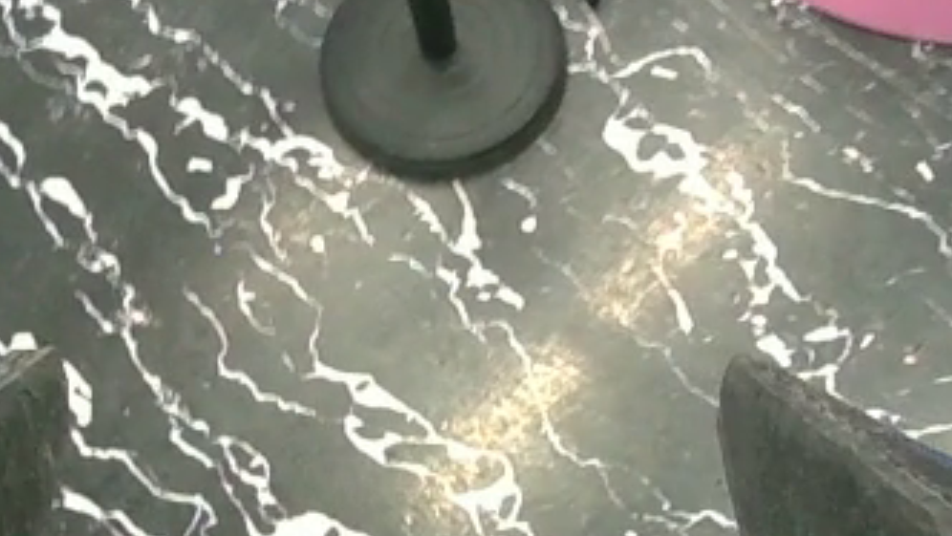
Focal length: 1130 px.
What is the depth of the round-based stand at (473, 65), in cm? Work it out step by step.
True span ≈ 10.8 cm
Edges: (322, 65), (566, 65)
Span in the image = 566 − 322 = 244 px
Depth = focal length × true span ÷ span in the image = 1130 × 10.8 ÷ 244 = 50.0 cm
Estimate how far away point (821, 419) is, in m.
0.12
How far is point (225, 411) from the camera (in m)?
0.47
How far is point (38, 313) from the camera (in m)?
0.49
